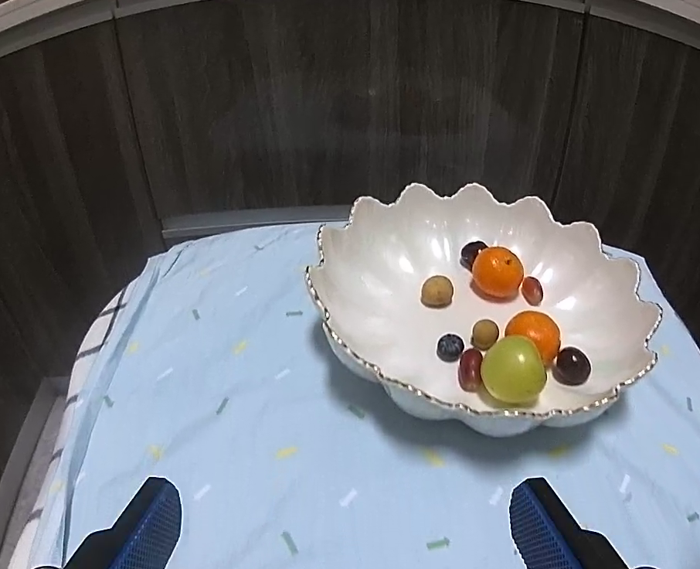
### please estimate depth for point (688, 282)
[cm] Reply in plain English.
The z-distance from the camera to point (688, 282) is 75.3 centimeters.

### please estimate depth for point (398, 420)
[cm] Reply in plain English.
The z-distance from the camera to point (398, 420) is 32.7 centimeters.

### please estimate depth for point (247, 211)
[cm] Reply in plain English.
The z-distance from the camera to point (247, 211) is 67.1 centimeters.

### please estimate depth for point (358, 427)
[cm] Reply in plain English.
The z-distance from the camera to point (358, 427) is 32.1 centimeters.

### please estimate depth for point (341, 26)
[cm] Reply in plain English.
The z-distance from the camera to point (341, 26) is 51.8 centimeters.

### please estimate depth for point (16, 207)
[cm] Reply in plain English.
The z-distance from the camera to point (16, 207) is 62.6 centimeters.

